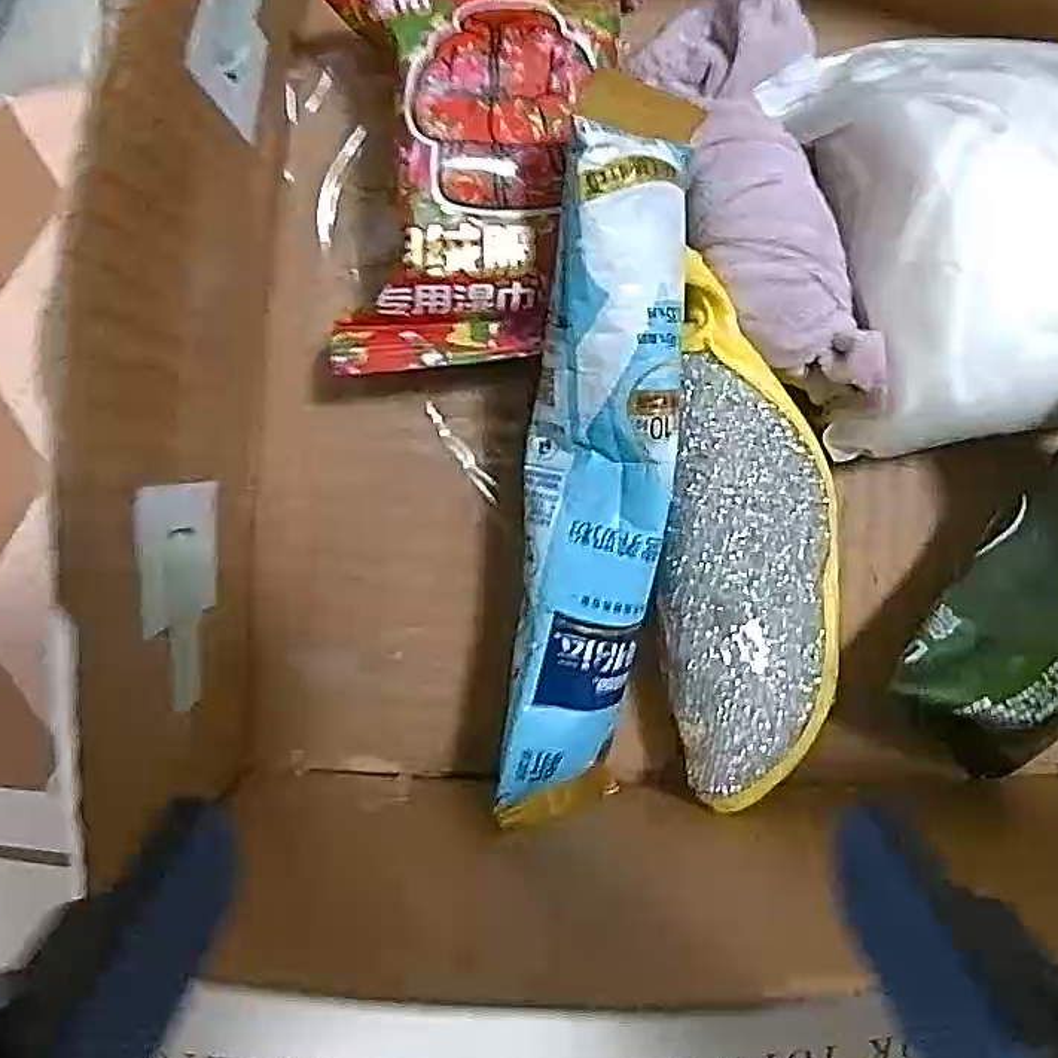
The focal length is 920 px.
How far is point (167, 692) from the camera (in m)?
0.182
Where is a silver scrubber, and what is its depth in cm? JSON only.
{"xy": [749, 587], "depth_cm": 21.2}
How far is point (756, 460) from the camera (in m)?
0.208
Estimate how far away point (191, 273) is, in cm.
18.0
